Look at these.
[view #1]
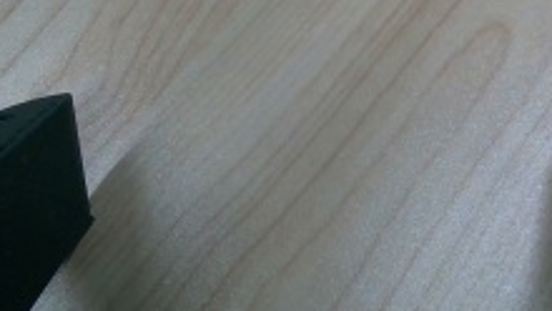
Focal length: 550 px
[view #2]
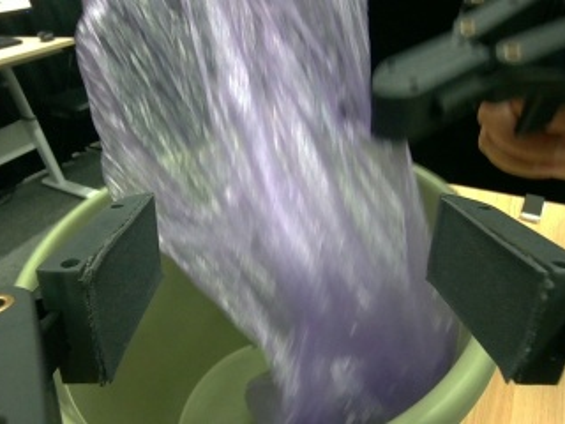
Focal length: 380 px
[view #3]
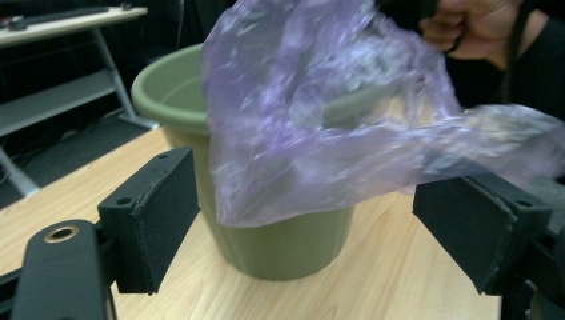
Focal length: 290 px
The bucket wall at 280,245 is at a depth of 25.4 cm.
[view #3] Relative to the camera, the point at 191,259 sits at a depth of 32.6 cm.
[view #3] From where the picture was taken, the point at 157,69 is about 26.7 cm away.
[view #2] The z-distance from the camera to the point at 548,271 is 6.6 cm.
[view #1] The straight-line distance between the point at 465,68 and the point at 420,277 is 4.2 cm.
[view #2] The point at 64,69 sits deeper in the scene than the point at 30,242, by 40.7 cm.
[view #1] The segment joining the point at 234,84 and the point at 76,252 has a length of 4.1 cm.
